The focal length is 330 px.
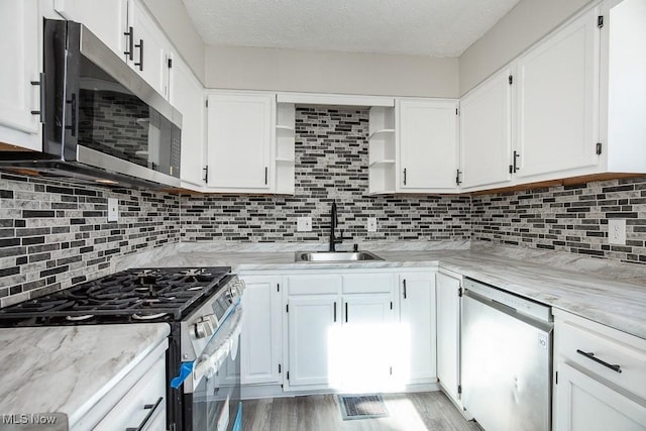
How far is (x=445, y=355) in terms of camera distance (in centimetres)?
210

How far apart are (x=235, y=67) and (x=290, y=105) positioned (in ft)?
1.62

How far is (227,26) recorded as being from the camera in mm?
2193

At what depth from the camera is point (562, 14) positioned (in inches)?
62.5

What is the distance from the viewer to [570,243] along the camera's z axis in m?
1.88

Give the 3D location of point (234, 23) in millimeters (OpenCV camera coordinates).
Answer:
(-586, -1273, 2160)

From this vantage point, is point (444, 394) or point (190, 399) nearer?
point (190, 399)

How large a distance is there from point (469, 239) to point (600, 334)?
1867 mm

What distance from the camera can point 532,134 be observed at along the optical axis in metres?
1.79

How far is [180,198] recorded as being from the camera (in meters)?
2.62

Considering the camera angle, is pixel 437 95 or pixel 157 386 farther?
pixel 437 95

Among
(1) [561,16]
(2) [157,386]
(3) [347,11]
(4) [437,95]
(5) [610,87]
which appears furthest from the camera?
(4) [437,95]

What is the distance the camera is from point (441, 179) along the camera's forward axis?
8.34 feet

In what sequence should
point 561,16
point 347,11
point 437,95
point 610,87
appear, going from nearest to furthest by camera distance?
point 610,87 < point 561,16 < point 347,11 < point 437,95

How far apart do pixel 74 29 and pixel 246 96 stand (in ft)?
5.20

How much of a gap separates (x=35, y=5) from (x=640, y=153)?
2.15 meters

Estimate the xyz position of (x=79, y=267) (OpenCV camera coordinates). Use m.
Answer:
(-1.07, 0.23, 1.43)

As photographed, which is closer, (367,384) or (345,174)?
(367,384)

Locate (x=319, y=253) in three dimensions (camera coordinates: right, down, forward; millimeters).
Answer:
(-29, 310, 2631)

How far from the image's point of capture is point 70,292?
4.20ft

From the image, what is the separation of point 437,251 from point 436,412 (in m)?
1.21

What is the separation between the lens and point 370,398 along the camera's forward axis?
7.11 feet

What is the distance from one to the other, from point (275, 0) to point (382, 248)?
6.38 ft
